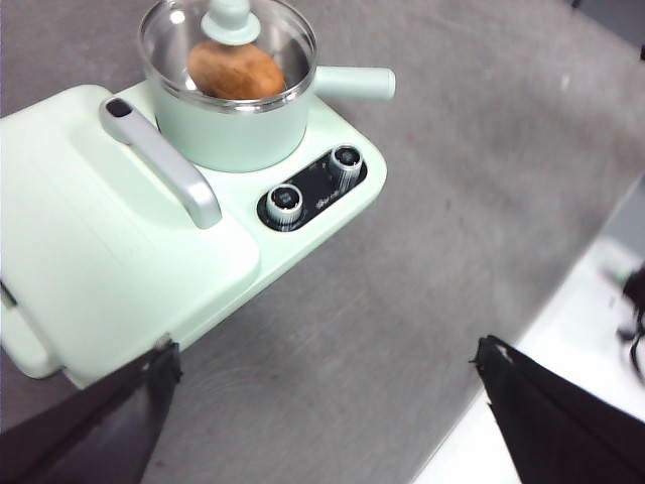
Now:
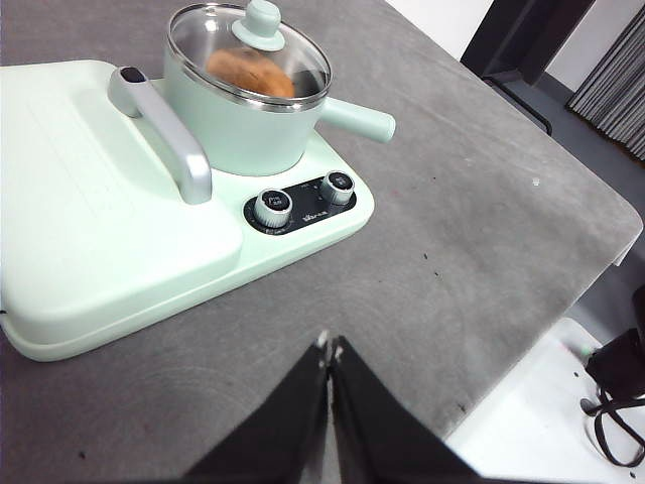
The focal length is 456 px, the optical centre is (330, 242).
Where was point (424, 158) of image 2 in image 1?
[438, 86]
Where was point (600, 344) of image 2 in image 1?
[639, 259]
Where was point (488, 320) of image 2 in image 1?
[518, 260]
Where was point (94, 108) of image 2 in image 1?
[91, 143]
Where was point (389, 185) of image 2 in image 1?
[403, 129]
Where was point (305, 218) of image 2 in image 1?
[318, 204]
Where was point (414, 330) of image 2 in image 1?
[443, 287]
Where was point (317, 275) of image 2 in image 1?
[341, 251]
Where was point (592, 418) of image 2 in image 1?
[628, 348]
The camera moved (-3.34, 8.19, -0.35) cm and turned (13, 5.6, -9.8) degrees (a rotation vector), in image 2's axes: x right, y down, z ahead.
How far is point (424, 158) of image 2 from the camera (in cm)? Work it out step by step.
In image 1: (438, 86)
Lens distortion: small
With the camera's turn undone = (438, 86) rotated by (-13, -5.6, 9.8) degrees = (403, 212)
Shift in y = 212 - 158 = 54 px
Pixels from centre = 212 - 242 = -30 px
Depth = (focal length × move down - pixels from centre × move ahead) / shift = (456 × 8.19 - (-30) × (-0.35)) / 54 = (3734.64 - 10.5) / 54 = 3724.14 / 54 = 69.0 cm
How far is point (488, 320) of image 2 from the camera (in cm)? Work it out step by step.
In image 1: (518, 260)
Lens distortion: small
With the camera's turn undone = (518, 260) rotated by (-13, -5.6, 9.8) degrees = (460, 392)
Shift in y = 392 - 320 = 72 px
Pixels from centre = 392 - 242 = 150 px
Depth = (focal length × move down - pixels from centre × move ahead) / shift = (456 × 8.19 - 150 × (-0.35)) / 72 = (3734.64 - (-52.5)) / 72 = 3787.14 / 72 = 52.6 cm
